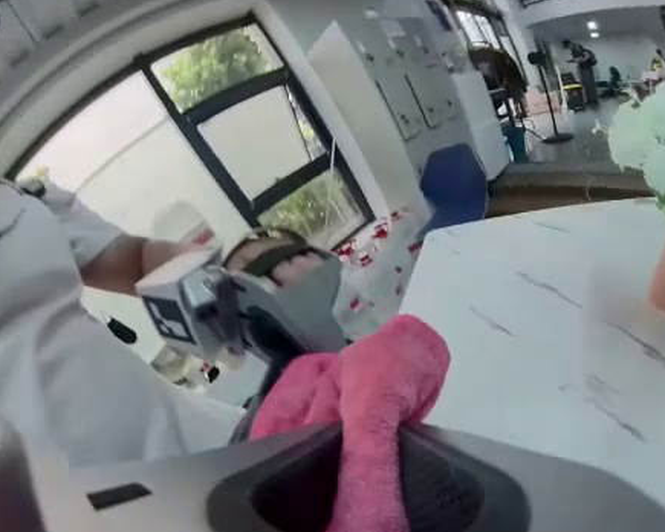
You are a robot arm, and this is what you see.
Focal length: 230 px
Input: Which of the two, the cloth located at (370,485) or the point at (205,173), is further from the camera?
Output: point at (205,173)
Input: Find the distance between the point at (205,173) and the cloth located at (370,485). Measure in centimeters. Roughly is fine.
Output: 194
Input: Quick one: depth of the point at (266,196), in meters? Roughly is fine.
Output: 1.79
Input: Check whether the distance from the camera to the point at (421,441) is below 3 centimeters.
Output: no
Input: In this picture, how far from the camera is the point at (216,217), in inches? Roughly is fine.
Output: 65
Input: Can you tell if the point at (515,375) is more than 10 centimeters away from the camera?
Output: yes
